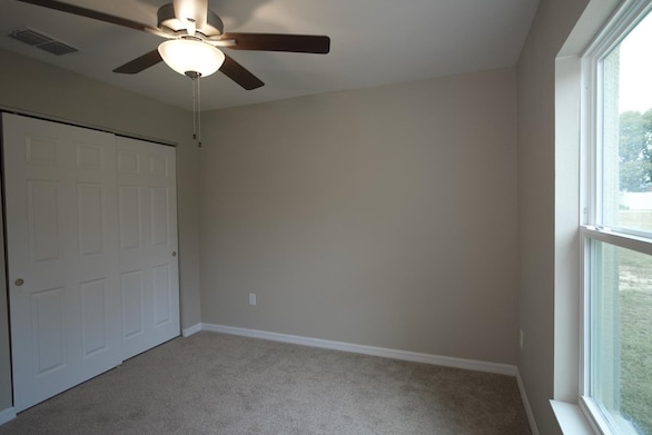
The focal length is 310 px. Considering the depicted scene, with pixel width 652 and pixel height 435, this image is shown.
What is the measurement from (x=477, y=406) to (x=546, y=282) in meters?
1.11

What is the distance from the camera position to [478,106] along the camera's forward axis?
250cm

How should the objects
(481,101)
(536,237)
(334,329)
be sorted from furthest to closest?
(334,329) → (481,101) → (536,237)

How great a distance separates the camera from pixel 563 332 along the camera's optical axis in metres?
1.43

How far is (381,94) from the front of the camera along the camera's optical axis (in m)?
2.81

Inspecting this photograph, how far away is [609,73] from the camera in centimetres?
123

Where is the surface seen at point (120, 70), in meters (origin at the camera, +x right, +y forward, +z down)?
(-1.16, 1.79, -0.83)

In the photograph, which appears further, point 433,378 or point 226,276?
point 226,276

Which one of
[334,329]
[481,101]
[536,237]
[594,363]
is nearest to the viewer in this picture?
[594,363]

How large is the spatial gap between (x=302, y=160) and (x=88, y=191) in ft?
6.02

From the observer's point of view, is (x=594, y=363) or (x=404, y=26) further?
(x=404, y=26)

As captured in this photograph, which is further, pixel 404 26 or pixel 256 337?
pixel 256 337

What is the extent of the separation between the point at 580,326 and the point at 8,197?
3.45 metres

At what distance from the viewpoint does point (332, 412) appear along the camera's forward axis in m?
2.14

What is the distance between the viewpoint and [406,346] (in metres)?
2.83

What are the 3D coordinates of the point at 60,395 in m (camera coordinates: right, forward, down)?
(-1.99, 2.43, 1.33)

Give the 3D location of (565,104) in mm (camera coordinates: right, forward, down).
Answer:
(1105, 1397, -523)

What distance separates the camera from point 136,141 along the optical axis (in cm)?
304

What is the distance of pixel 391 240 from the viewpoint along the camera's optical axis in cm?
284

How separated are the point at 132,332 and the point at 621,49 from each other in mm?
3856

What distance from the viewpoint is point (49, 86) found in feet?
7.81

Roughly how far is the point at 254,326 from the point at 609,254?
3.12 m

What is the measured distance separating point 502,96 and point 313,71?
153 cm
